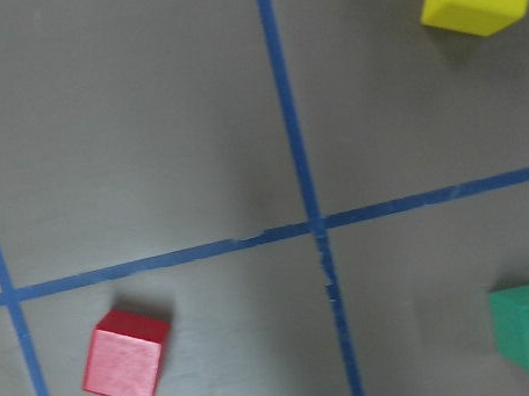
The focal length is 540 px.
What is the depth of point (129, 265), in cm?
40.8
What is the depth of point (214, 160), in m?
0.394
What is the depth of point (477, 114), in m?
0.387
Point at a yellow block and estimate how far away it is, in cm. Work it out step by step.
Pixel: (481, 15)
Endpoints: (422, 15), (523, 15)
Size in pixels = 523 - 422 = 101 px
Actual size ≈ 6.3 cm
Distance from the camera = focal length * actual size / size in pixels = 540 * 6.3 / 101 = 33.7 cm
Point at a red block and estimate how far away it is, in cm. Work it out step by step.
Pixel: (128, 340)
Endpoints: (90, 347), (159, 364)
Size in pixels = sqrt((159 - 90)^2 + (364 - 347)^2) = 71 px
Actual size ≈ 4.8 cm
Distance from the camera = focal length * actual size / size in pixels = 540 * 4.8 / 71 = 36.5 cm
